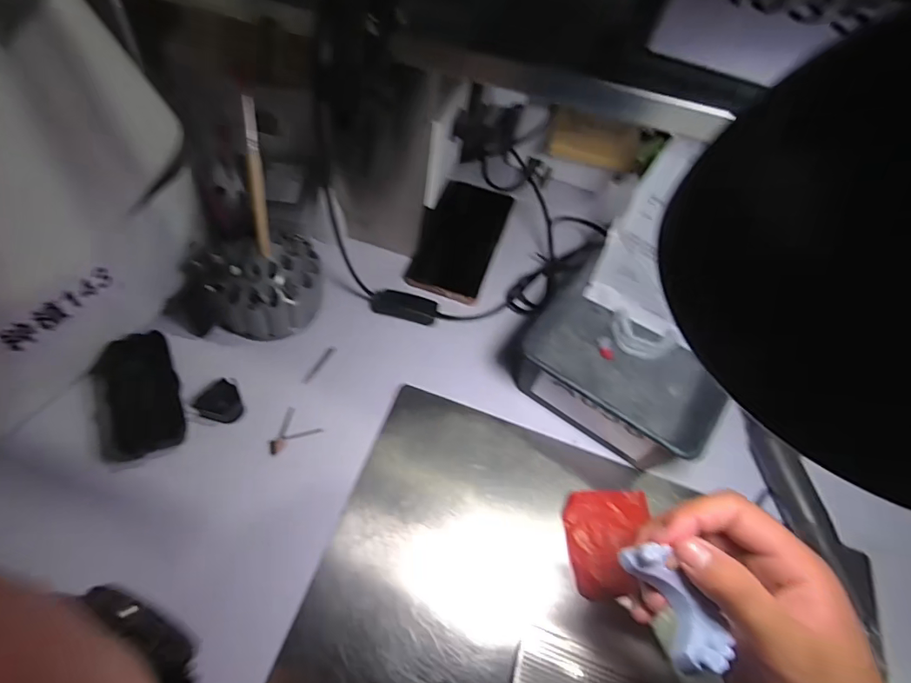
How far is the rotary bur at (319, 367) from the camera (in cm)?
44.5
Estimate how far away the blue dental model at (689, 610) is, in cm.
24.9
